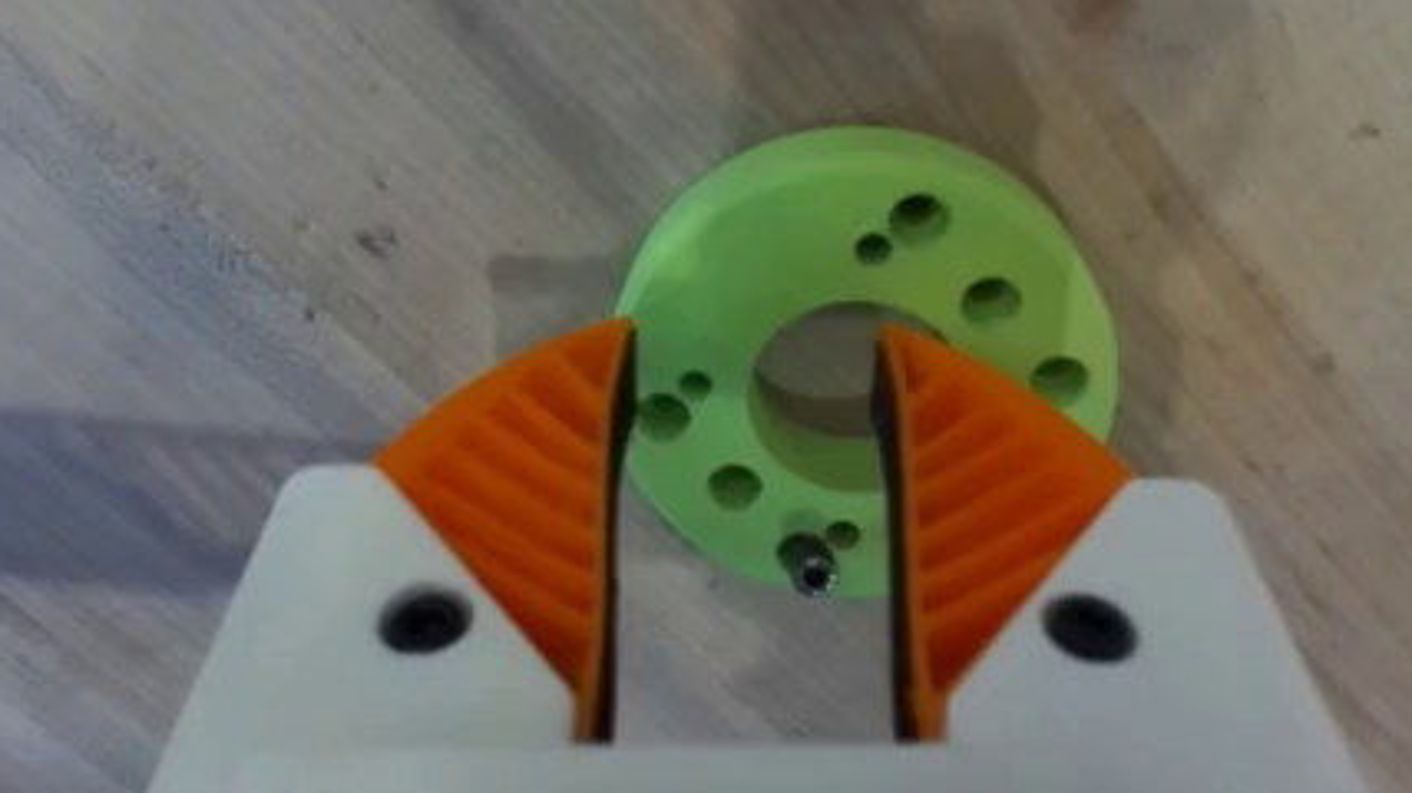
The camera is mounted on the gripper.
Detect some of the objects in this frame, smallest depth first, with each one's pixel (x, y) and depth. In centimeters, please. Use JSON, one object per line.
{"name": "black object", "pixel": [1089, 629], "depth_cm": 9.6}
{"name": "black object", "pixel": [421, 619], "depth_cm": 9.8}
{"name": "green disc with holes", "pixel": [748, 464], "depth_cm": 21.8}
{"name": "small metal screw", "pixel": [808, 560], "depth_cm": 22.5}

